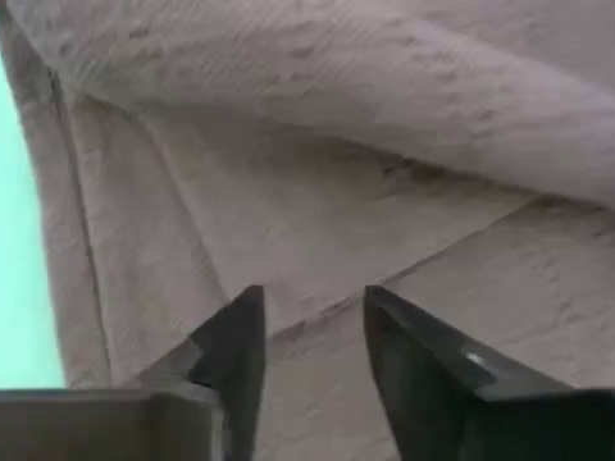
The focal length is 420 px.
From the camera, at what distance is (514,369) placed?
0.07 metres

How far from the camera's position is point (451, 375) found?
6.4 cm

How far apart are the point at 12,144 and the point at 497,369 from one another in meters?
0.18

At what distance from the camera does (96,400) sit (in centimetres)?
3.4

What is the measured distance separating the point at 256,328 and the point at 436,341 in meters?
0.04

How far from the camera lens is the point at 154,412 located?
0.114ft

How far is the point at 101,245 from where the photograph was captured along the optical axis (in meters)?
0.14

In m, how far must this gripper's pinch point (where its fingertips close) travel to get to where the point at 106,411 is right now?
0.08

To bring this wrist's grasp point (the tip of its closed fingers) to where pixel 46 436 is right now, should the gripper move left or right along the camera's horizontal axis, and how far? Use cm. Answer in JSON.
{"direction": "left", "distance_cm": 2.5}

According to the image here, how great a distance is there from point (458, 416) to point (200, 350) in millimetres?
42

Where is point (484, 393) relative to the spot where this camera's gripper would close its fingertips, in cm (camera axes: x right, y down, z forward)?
(2.2, 0.2, -5.2)

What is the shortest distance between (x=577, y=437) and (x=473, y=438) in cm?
2.0

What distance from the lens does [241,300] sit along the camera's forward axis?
9.5 cm

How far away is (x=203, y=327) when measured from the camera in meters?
0.08

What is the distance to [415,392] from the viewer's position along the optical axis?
0.08m

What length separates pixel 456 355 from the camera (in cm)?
7.0

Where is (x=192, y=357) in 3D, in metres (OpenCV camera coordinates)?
(-0.019, 0.021, 0.066)

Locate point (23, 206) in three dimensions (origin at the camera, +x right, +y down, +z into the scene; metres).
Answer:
(-0.107, -0.009, 0.148)

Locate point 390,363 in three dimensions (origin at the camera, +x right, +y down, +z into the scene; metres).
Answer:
(0.017, 0.028, 0.087)

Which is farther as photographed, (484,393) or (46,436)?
(484,393)

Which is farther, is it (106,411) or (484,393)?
(484,393)

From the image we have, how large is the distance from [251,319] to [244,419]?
19 millimetres
